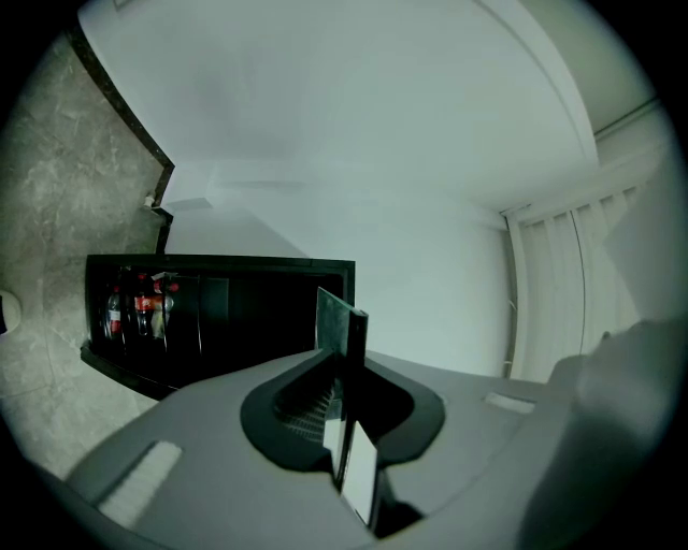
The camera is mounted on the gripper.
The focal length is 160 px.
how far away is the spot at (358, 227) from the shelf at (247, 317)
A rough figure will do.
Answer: Roughly 66 cm in a straight line.
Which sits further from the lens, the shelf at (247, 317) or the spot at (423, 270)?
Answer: My answer is the spot at (423, 270).
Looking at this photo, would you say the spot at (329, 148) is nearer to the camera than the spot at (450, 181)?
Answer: Yes
